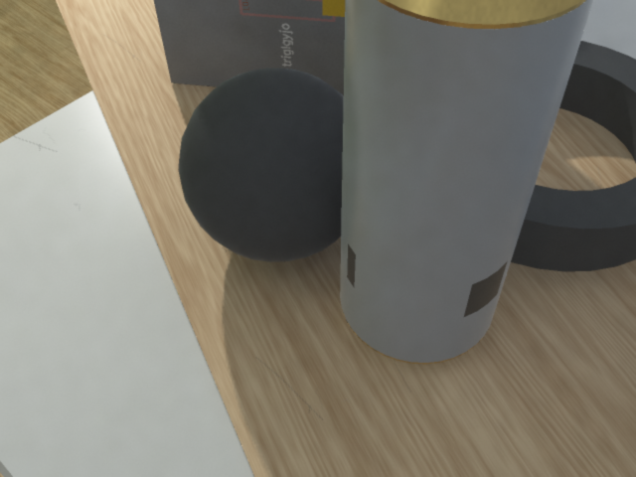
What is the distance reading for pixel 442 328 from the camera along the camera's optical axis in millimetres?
213

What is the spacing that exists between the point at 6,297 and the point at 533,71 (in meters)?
0.199

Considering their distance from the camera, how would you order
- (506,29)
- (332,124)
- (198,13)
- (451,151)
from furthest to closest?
(198,13), (332,124), (451,151), (506,29)

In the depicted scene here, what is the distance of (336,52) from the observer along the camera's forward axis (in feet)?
0.992

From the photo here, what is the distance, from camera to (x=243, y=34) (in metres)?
0.302

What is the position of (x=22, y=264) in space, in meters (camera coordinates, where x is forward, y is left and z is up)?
(0.264, 0.110, -0.010)

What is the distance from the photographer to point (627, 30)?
354 millimetres

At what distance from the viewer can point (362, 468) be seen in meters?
0.211

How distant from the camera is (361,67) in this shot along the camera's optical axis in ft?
0.513

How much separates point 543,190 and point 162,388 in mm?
147

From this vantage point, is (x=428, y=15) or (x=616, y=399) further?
(x=616, y=399)

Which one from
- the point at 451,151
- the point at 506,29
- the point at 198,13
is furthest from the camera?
the point at 198,13

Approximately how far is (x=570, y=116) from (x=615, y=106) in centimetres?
2.0

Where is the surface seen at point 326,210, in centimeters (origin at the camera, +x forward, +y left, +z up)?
(22.3, -0.3, 0.9)

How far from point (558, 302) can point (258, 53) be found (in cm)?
16.3

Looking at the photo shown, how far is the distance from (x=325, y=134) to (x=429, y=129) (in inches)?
2.71

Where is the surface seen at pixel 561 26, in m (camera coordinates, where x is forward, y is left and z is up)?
(0.138, -0.047, 0.041)

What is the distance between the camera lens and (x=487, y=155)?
6.25 inches

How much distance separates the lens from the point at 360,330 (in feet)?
0.758

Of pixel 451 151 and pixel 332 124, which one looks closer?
pixel 451 151

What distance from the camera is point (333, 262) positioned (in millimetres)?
261

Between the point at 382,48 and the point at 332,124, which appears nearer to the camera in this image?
the point at 382,48

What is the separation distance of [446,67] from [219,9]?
179 mm
